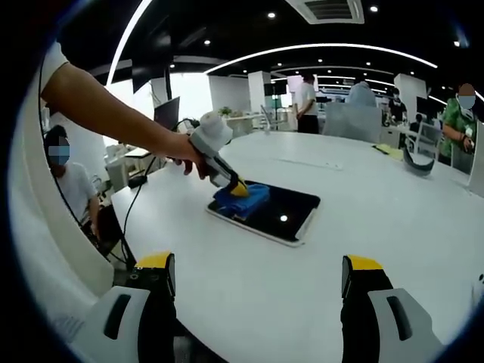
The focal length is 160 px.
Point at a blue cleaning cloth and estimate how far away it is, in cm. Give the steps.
Location: (232, 206)
Opposite edges: (218, 206), (268, 199)
Size in pixels = sqrt((268 - 218)^2 + (206 - 199)^2) = 50 px
Physical size: about 11.7 cm
Distance = focal length * physical size / size in pixels = 160 * 11.7 / 50 = 37.4 cm
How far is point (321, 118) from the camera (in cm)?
250.2
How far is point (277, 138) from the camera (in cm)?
100.5
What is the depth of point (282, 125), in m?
4.155
